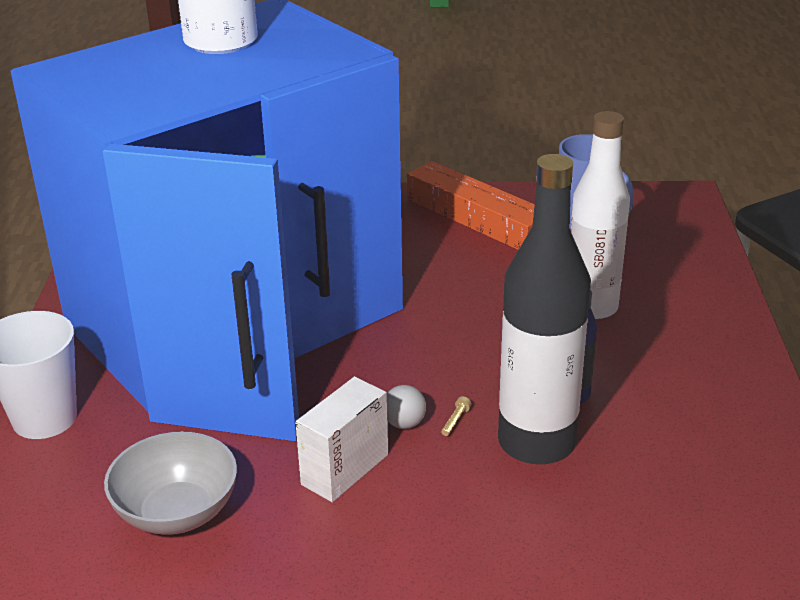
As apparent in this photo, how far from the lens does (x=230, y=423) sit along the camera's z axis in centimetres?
115.0

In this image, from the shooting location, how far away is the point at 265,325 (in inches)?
42.20

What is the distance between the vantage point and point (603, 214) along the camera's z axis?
123.6 cm

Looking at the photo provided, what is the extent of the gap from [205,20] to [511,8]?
10.615 ft

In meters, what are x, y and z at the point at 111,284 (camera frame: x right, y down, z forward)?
(-0.278, -0.015, 1.136)

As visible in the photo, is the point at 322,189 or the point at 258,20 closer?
the point at 322,189

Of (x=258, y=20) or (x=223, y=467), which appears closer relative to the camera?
(x=223, y=467)

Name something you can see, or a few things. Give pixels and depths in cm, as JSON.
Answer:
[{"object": "box", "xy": [342, 438], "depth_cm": 105.3}, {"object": "cup", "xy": [42, 382], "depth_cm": 111.2}]

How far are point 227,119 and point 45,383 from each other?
0.383 metres

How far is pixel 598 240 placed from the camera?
1254 mm

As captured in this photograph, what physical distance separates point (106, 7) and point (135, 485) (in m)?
3.554

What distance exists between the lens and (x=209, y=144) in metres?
1.331

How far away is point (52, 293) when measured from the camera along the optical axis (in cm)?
137.0

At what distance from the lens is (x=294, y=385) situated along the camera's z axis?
3.662ft

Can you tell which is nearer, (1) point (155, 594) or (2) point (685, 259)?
(1) point (155, 594)

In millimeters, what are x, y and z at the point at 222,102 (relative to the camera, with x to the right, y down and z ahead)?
(-163, -181, 1079)

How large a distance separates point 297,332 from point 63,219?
263 mm

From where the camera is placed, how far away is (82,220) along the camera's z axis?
44.74 inches
